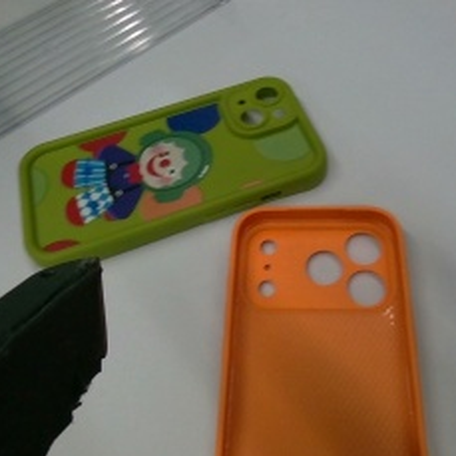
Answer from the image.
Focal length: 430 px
Input: For moving the orange case at column 321, row 411 to the green case at column 140, row 178, state the direction in the image: up or down.
Output: up
Input: The orange case at column 321, row 411 stays where it is. Does the green case at column 140, row 178 need to be moved left or right to reach it?
Output: right
